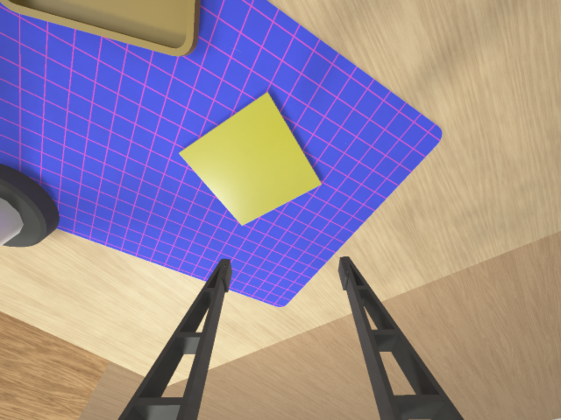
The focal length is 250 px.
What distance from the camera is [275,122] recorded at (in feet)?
0.657

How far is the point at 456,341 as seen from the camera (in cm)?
186.4

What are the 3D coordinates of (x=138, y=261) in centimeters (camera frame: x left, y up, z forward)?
(16.9, -6.1, 29.5)

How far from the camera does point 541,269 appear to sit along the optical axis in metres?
1.441

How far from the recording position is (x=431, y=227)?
0.875 feet

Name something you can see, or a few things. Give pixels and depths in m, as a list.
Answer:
- tile (252, 161): 0.219 m

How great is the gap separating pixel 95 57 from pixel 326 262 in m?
0.284

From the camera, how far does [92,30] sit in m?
0.162

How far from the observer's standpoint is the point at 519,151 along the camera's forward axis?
22.0 cm

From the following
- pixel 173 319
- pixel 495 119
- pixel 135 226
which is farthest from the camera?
pixel 173 319

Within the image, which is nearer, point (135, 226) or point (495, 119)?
point (495, 119)

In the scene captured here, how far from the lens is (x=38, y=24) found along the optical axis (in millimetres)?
170

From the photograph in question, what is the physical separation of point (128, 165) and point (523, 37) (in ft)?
1.073

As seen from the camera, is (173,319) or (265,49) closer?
(265,49)

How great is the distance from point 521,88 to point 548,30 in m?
0.037

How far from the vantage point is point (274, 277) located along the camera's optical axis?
0.309m

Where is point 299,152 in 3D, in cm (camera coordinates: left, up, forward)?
(-1.6, 5.0, 21.4)

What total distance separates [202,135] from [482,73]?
0.740ft
